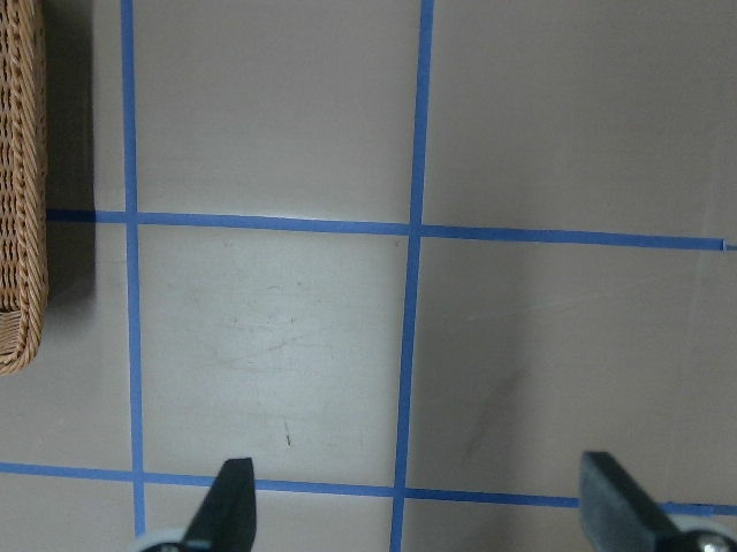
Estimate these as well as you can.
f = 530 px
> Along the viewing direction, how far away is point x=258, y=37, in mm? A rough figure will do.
Looks like 424 millimeters.
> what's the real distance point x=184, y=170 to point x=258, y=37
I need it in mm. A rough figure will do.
They're about 123 millimeters apart.
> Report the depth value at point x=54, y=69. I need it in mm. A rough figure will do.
The camera is 433 millimeters from point x=54, y=69.
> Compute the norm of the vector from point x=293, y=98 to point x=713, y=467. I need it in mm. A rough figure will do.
They're about 484 millimeters apart.
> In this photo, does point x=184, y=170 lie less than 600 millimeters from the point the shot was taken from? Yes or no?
Yes
